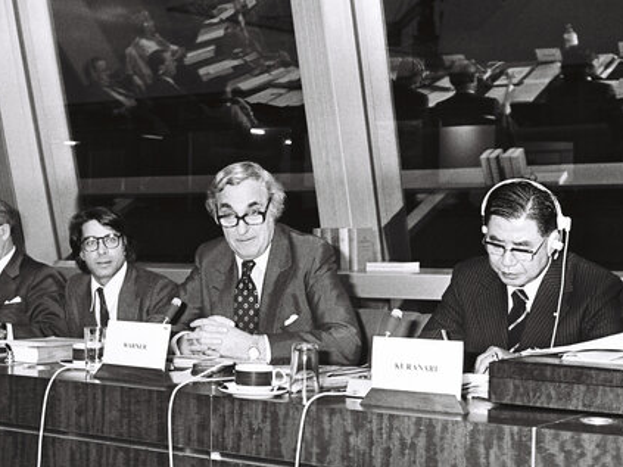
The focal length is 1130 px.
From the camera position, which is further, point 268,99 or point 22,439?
point 268,99

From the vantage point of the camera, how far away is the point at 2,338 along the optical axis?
332 centimetres

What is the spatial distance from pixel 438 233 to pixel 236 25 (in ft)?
3.88

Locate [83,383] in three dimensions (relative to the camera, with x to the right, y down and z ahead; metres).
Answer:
(-0.50, 0.33, 2.46)

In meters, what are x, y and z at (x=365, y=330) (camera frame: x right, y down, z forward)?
(0.17, 0.30, 3.44)

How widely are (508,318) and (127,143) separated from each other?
265cm

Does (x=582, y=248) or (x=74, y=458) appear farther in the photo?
(x=582, y=248)

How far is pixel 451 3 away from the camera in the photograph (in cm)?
405

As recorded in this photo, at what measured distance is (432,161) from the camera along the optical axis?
13.7 ft

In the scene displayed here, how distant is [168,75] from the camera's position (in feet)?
15.9

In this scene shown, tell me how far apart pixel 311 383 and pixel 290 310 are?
0.84 meters

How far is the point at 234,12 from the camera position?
14.9ft

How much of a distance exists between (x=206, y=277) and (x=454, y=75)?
4.38 ft

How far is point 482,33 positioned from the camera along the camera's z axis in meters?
3.99

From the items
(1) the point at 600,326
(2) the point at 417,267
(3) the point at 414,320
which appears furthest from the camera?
(2) the point at 417,267

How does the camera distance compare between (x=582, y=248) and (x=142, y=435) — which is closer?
(x=142, y=435)

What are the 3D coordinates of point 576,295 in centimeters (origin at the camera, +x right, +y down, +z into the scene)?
(65, 15, 276)

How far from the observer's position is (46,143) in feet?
17.1

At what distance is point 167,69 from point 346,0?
3.26 ft

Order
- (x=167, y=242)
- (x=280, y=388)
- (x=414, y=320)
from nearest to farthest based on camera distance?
(x=280, y=388) < (x=414, y=320) < (x=167, y=242)

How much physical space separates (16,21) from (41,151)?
0.59 meters

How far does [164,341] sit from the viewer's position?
8.05ft

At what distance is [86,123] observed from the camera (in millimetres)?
5163
